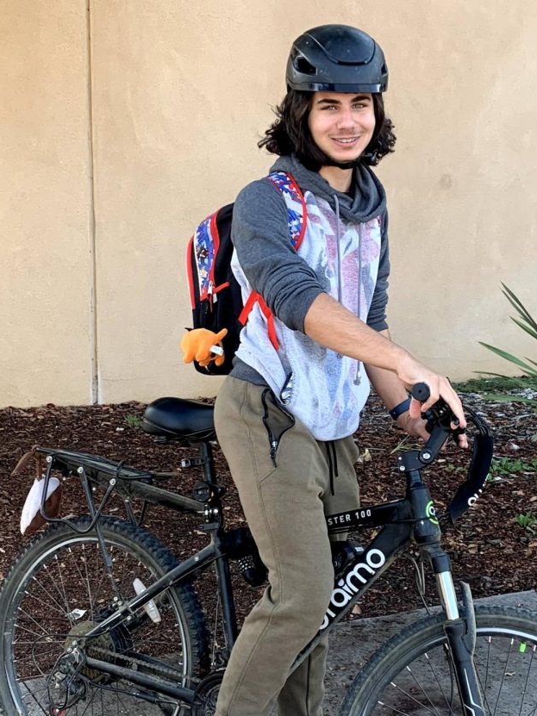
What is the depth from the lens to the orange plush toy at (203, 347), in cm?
286.1
